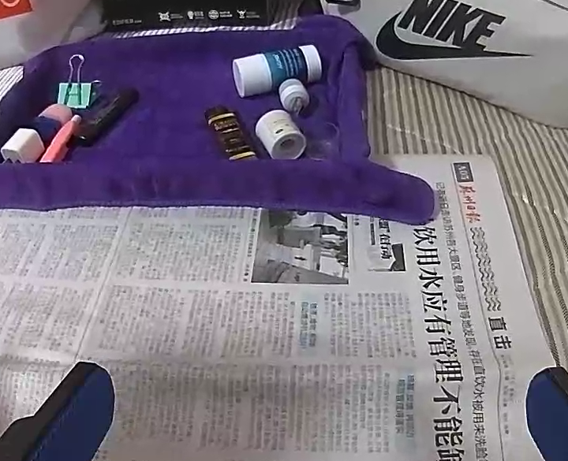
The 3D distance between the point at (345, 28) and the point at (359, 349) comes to 31.2 centimeters.
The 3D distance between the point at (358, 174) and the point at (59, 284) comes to 21.4 centimeters.
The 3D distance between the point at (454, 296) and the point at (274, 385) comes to 12.2 centimeters.
